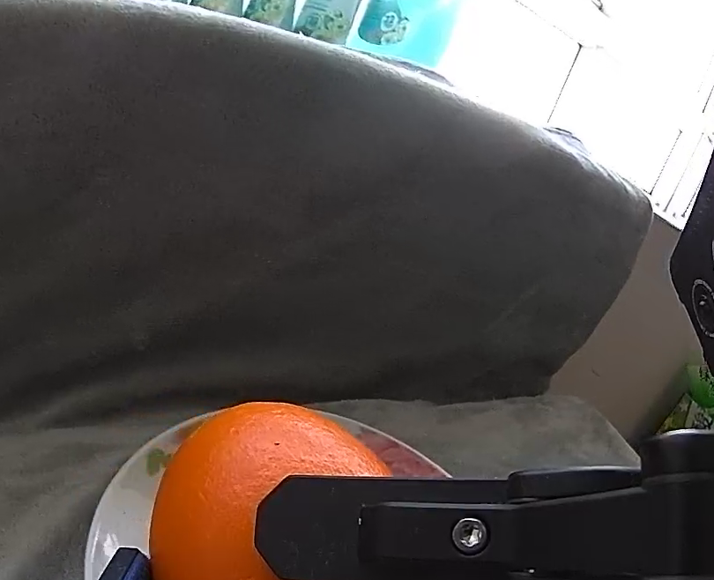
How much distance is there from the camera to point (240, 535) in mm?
96

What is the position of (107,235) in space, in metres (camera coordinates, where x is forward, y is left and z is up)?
(0.223, 0.109, 0.028)

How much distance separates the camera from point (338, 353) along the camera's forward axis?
327mm

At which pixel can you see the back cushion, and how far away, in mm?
(133, 181), 218 mm

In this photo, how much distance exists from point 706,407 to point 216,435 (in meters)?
0.740

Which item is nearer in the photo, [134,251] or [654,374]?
[134,251]

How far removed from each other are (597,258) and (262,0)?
0.458m

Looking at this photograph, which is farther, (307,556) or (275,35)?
(275,35)

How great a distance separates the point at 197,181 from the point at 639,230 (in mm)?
345

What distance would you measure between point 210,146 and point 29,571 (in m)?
0.190

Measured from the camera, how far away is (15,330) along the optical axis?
0.718 feet

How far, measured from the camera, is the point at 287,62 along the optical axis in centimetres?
22.7

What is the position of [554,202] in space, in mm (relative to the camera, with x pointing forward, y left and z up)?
(347, -133, 64)

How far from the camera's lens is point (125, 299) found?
0.243 m

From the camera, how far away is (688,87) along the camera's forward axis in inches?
59.34

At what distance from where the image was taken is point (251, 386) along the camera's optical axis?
302mm

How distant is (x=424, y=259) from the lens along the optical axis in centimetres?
32.1

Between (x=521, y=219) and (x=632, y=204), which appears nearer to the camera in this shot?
(x=521, y=219)
